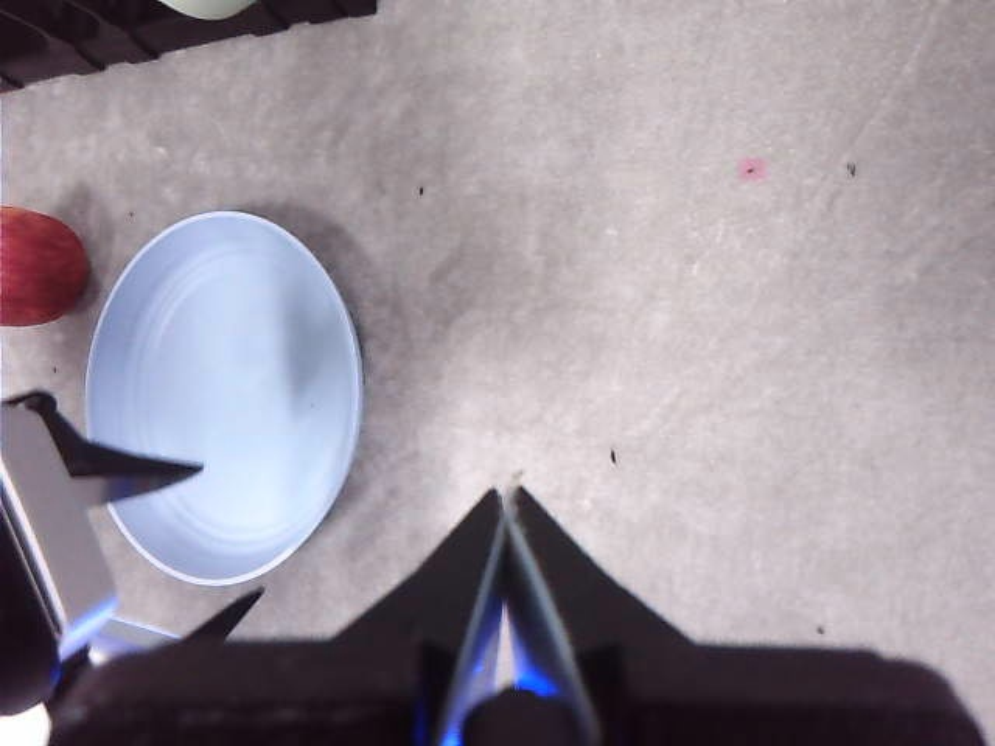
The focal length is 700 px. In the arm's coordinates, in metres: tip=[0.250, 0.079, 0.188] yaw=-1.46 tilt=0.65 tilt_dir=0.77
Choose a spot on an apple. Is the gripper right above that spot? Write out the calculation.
Apple: pixel (42, 257)
Going straight down, the gripper lands at: (685, 482)
Gap right in the image ≈ -0.371 m
Gap up in the image ≈ 0.126 m
Image right, in the arm's axes = (cos(yaw), sin(yaw)) = (cos(-1.46), sin(-1.46)) = (0.111, -0.994)
Image up, in the arm's axes = (-sin(yaw), cos(yaw)) = (0.994, 0.111)
Move = gap right × image right + gap up × image up = -0.371 × (0.111, -0.994) + 0.126 × (0.994, 0.111) = (0.084, 0.383) m
New position = tip + move = (0.250, 0.079) + (0.084, 0.383) = (0.334, 0.462) m
Distance to move = √(0.084² + 0.383²) = 0.392 m
Lined up (within 0.02 m)? 0.392 ≥ 0.02, so no
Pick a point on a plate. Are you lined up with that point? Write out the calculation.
Plate: pixel (226, 366)
Going straight down, the gripper lands at: (685, 482)
Gap right in the image ≈ -0.262 m
Gap up in the image ≈ 0.060 m
Image right, in the arm's axes = (cos(yaw), sin(yaw)) = (cos(-1.46), sin(-1.46)) = (0.111, -0.994)
Image up, in the arm's axes = (-sin(yaw), cos(yaw)) = (0.994, 0.111)
Move = gap right × image right + gap up × image up = -0.262 × (0.111, -0.994) + 0.060 × (0.994, 0.111) = (0.031, 0.267) m
New position = tip + move = (0.250, 0.079) + (0.031, 0.267) = (0.281, 0.346) m
Distance to move = √(0.031² + 0.267²) = 0.269 m
Lined up (within 0.02 m)? 0.269 ≥ 0.02, so no
